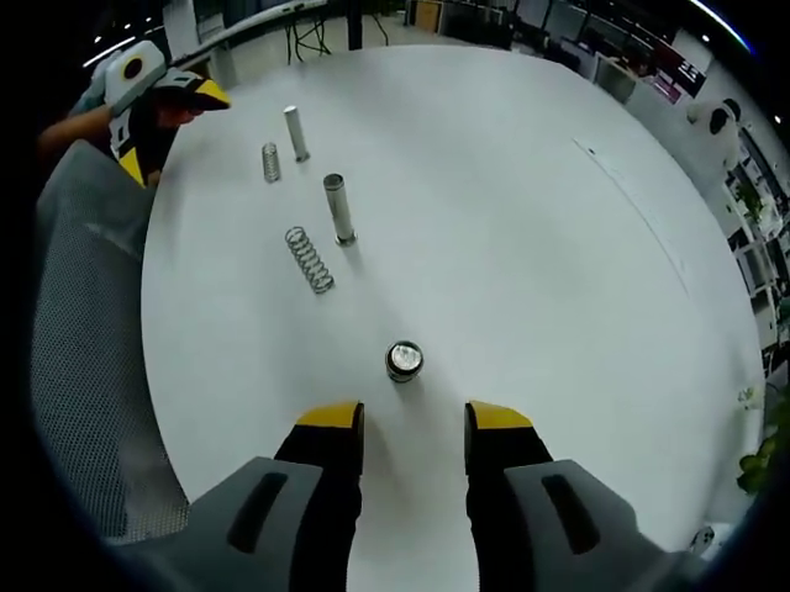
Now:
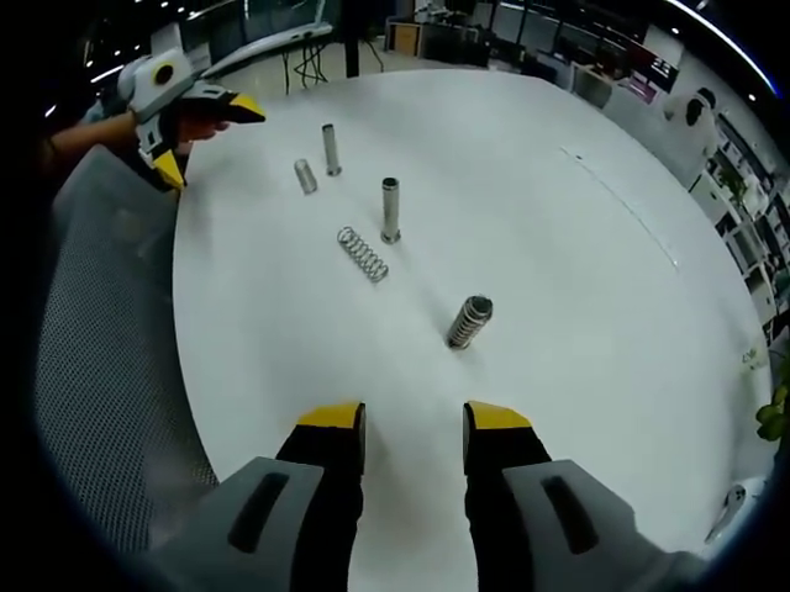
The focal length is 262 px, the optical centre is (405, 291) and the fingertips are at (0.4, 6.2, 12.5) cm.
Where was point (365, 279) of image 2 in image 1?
[310, 288]
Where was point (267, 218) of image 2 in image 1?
[232, 208]
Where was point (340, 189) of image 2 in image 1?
[305, 178]
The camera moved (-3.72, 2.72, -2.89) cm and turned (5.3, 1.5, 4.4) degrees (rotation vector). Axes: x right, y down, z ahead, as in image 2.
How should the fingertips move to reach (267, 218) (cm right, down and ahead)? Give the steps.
In image 1: (232, 208)
Lens distortion: too large to triangulate
Depth by eye ≈ 22.4 cm
Right of the camera ≈ -13.5 cm
Down from the camera ≈ -7.1 cm
From the fingertips = (right, down, depth) − fingertips = (-13.5, -7.1, 22.4) − (0.4, 6.2, 12.5) = (-13.9, -13.3, 9.9) cm
Is that point where the fingertips would close? no
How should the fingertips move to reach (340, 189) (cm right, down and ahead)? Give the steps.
In image 1: (305, 178)
Lens distortion: too large to triangulate
Depth by eye ≈ 24.6 cm
Right of the camera ≈ -6.6 cm
Down from the camera ≈ -10.4 cm
From the fingertips = (right, down, depth) − fingertips = (-6.6, -10.4, 24.6) − (0.4, 6.2, 12.5) = (-7.0, -16.6, 12.1) cm
Is that point where the fingertips would close? no
